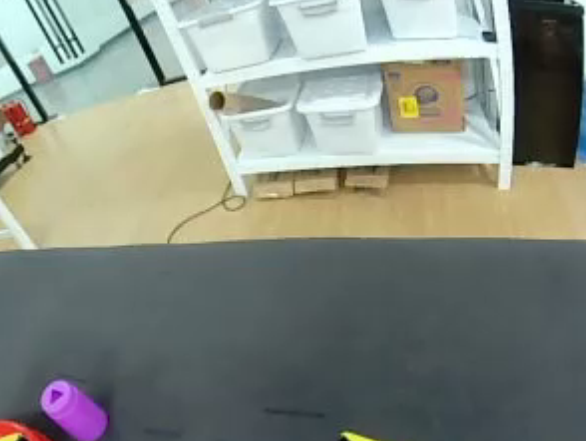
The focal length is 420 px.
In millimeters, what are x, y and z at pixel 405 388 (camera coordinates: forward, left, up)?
(282, -86, -116)

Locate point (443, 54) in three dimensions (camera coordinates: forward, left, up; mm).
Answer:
(1204, -491, 528)

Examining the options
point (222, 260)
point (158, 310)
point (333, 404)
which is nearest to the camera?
point (333, 404)

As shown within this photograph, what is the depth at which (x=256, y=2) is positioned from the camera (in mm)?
1266

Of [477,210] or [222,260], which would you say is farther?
[477,210]

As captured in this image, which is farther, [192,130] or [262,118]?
[192,130]

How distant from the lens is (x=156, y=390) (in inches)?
12.57

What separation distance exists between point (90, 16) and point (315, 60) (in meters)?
2.738

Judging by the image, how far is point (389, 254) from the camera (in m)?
0.386

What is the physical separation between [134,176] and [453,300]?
216.6cm

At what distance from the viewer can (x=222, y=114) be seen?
154.3cm

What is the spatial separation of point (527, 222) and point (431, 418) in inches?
49.23

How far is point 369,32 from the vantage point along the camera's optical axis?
136.5 centimetres

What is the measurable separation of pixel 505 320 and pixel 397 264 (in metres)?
0.111

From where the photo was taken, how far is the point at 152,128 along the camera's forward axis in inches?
106.28

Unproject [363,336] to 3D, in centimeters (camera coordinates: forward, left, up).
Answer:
(32.4, -5.8, -8.9)

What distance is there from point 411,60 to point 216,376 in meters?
1.331

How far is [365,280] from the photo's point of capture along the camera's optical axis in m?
0.368

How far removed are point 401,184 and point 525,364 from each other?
132.7 centimetres

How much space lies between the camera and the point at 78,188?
235.6cm

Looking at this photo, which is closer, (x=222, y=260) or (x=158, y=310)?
(x=158, y=310)

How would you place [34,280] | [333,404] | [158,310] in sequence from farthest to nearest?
[34,280] → [158,310] → [333,404]

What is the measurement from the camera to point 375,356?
1.011 feet
